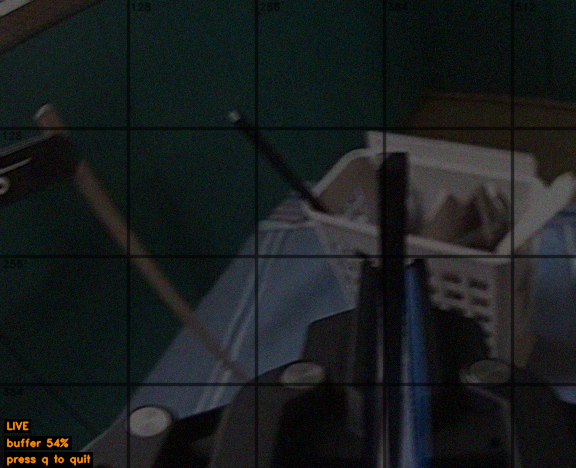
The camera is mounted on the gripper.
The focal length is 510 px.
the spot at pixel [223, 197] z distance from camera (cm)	94.4
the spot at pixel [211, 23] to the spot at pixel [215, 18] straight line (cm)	1.4
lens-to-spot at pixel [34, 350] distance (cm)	67.1
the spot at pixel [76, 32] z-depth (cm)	62.2
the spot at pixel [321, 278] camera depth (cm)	48.8
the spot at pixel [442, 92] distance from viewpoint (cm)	162.6
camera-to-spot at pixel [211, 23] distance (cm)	81.9
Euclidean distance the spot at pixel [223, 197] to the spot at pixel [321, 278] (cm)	49.3
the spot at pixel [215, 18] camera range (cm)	82.2
